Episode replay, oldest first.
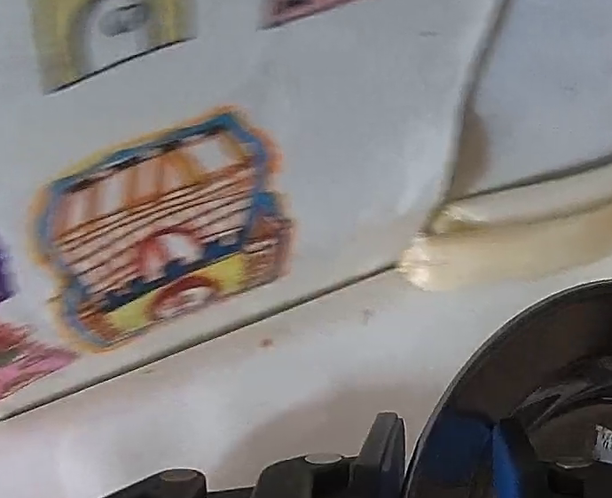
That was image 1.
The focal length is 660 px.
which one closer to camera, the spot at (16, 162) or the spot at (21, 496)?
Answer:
the spot at (16, 162)
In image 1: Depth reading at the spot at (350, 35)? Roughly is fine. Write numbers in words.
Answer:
sixteen centimetres
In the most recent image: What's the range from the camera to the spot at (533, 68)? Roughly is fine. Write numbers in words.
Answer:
twenty-one centimetres
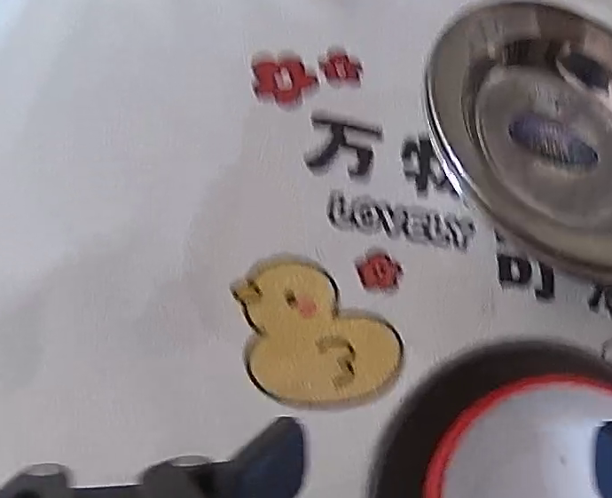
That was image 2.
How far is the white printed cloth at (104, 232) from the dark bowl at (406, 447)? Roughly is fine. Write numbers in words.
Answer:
fifteen centimetres
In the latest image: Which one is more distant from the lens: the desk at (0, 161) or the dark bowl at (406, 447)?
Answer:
the desk
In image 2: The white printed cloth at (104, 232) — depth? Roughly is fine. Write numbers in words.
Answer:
twenty-seven centimetres
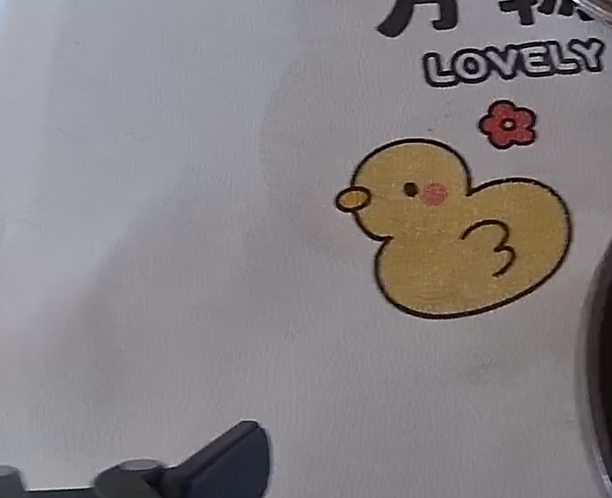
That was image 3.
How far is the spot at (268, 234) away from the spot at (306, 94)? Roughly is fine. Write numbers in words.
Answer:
five centimetres
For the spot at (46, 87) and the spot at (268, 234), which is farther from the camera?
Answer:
the spot at (46, 87)
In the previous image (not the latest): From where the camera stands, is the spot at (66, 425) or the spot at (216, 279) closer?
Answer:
the spot at (66, 425)
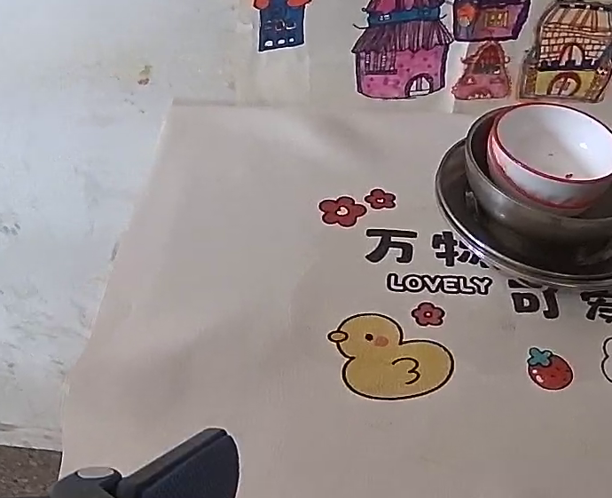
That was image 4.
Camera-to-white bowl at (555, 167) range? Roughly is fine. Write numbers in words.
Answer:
forty centimetres
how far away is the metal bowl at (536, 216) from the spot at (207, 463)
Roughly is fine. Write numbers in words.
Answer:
thirty-one centimetres
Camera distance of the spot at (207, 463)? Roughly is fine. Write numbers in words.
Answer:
thirteen centimetres
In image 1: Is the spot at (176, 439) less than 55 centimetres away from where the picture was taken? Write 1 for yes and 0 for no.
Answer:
1
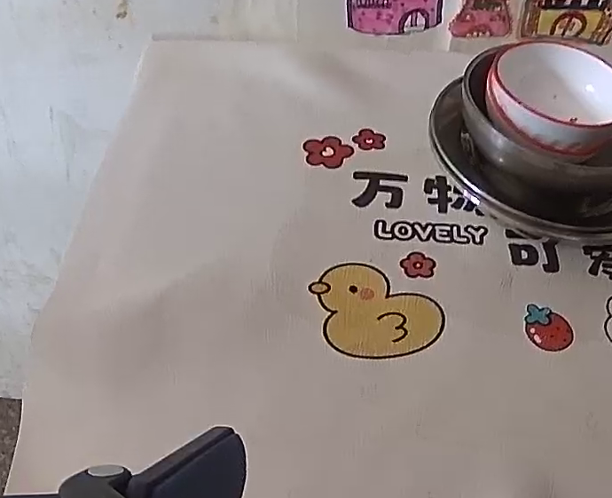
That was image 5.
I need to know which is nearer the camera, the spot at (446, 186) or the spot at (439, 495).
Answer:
the spot at (439, 495)
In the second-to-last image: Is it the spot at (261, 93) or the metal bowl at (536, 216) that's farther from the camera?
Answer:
the spot at (261, 93)
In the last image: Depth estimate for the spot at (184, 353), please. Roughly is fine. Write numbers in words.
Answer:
thirty-three centimetres
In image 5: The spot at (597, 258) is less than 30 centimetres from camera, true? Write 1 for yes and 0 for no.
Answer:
0
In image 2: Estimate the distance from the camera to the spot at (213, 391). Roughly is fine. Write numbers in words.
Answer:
twenty-five centimetres
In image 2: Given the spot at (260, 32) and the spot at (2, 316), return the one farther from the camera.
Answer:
the spot at (260, 32)
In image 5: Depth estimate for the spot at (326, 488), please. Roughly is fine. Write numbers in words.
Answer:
twenty-nine centimetres
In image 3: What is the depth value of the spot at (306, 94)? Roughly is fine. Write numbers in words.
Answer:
twenty-three centimetres
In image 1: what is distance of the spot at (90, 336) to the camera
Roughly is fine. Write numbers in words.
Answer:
twenty-three centimetres
